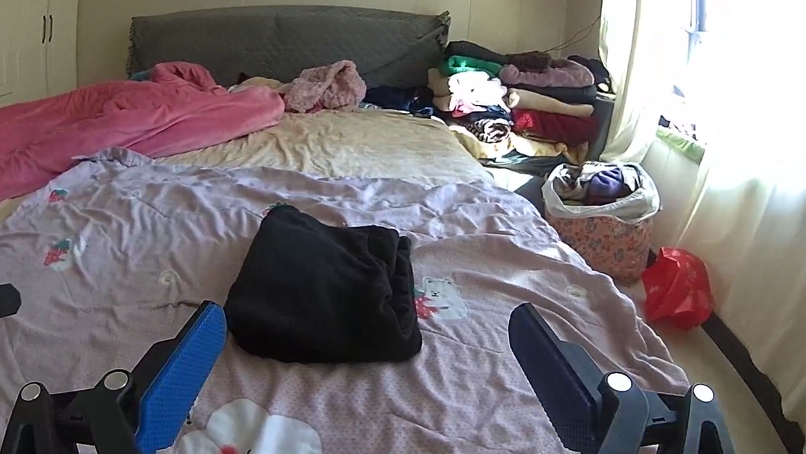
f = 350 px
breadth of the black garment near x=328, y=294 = 18.6 centimetres
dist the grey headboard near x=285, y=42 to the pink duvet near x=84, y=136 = 148.5 centimetres
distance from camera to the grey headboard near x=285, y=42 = 196.1 centimetres
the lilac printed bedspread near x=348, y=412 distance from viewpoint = 26.8 centimetres
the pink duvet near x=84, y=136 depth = 76.3 centimetres
